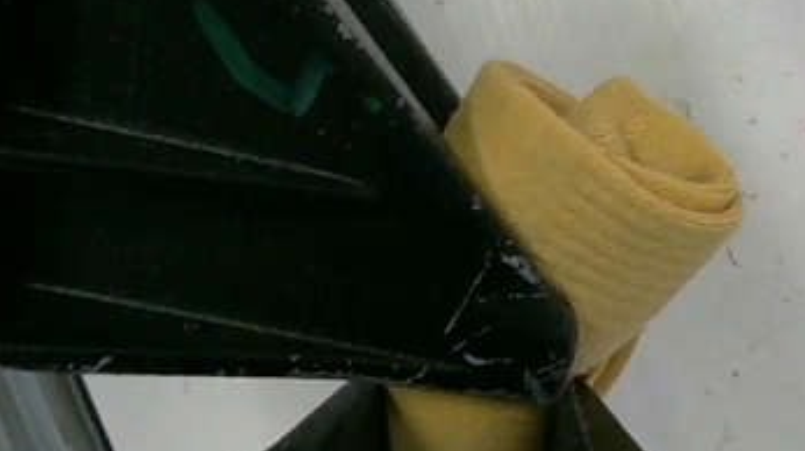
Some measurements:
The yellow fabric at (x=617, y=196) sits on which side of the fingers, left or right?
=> right
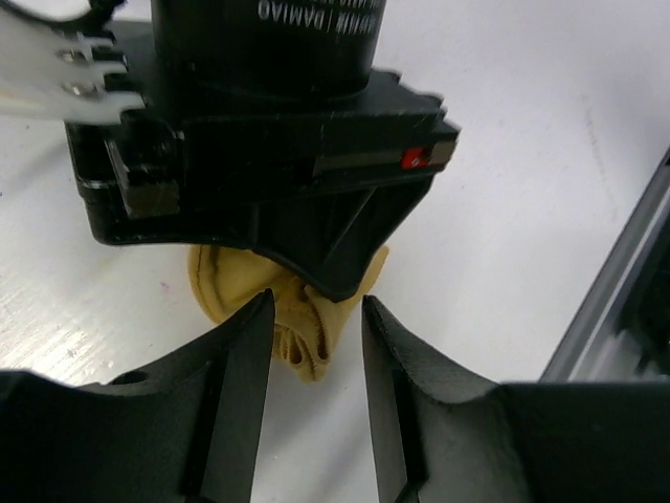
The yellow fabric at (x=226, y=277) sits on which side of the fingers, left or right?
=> left
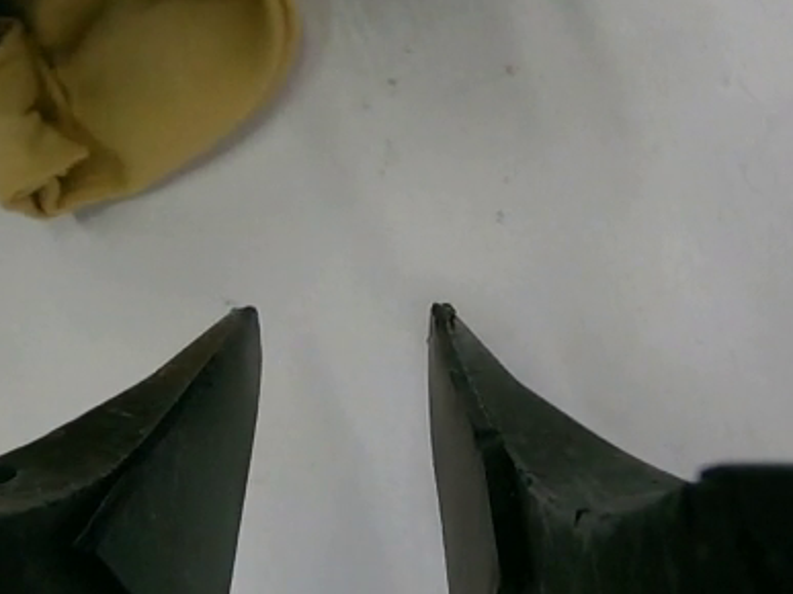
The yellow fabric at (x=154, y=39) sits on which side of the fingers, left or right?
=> left
